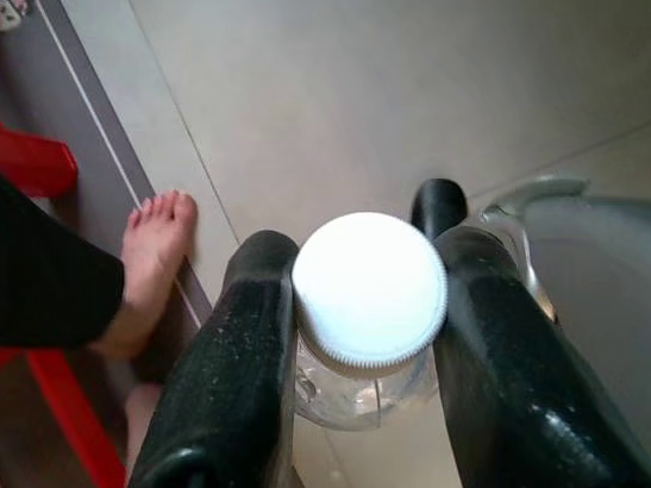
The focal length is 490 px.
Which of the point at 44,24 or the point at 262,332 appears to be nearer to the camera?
the point at 262,332

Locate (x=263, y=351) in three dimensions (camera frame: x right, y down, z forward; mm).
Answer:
(-8, 14, 63)

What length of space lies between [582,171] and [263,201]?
41.6 centimetres

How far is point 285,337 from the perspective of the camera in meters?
0.069

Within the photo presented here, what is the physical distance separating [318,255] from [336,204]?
556 millimetres

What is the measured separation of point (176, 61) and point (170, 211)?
7.98 inches

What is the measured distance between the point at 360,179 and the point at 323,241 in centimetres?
55.3

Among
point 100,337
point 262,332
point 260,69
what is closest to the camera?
point 262,332

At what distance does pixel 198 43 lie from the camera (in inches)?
24.99

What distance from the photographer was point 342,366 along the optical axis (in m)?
0.081

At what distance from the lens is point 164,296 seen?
0.642 metres

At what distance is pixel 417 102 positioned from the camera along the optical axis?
2.007 ft

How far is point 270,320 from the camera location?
69mm

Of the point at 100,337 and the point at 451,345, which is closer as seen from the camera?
the point at 451,345

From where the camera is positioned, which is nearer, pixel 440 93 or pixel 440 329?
pixel 440 329

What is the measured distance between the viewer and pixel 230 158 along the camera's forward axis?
648mm

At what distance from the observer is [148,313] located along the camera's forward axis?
24.57 inches

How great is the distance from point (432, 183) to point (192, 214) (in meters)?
0.327

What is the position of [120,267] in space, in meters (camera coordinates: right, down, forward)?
(-0.245, 0.027, 0.574)

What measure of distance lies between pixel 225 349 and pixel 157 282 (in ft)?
1.983

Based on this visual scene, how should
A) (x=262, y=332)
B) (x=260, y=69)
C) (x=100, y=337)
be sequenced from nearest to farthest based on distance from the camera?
1. (x=262, y=332)
2. (x=100, y=337)
3. (x=260, y=69)

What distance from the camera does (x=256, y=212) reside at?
65.3 cm

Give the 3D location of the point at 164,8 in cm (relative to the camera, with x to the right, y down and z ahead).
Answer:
(-21.6, -31.7, 63.4)
